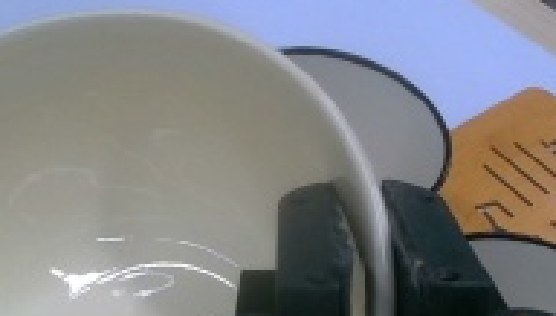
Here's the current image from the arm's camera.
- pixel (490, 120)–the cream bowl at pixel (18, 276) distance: 0.29 metres
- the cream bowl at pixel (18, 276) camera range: 0.17 metres
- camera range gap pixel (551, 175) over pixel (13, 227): 0.18 metres
